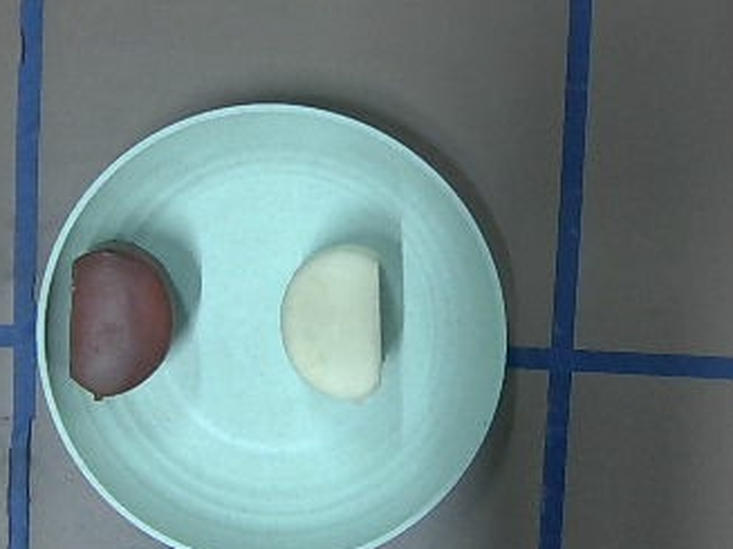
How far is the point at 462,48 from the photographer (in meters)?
0.46

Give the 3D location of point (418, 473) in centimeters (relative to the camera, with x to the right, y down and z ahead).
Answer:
(2.3, 8.8, 46.7)

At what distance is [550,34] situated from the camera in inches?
17.78

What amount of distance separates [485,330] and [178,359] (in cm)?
13.9

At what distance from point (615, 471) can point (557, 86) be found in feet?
0.58

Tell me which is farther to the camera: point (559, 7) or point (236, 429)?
point (236, 429)

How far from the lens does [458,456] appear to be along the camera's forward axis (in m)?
0.46

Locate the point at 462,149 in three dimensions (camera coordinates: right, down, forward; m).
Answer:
(0.043, -0.056, 0.460)

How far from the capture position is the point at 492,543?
19.01 inches

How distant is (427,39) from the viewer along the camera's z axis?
0.46 m

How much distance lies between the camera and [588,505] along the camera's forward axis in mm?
478

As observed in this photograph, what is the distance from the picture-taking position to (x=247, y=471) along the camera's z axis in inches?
18.91

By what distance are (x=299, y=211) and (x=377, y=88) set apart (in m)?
0.07

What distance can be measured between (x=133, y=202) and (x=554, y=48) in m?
0.20

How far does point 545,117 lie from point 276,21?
0.419 feet

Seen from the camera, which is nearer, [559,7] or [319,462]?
[559,7]

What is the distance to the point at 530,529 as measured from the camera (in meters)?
0.48

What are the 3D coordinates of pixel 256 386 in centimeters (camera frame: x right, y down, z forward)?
(-4.9, 5.0, 47.6)

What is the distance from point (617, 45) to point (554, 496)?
0.21 meters

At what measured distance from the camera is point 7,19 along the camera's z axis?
0.46 m
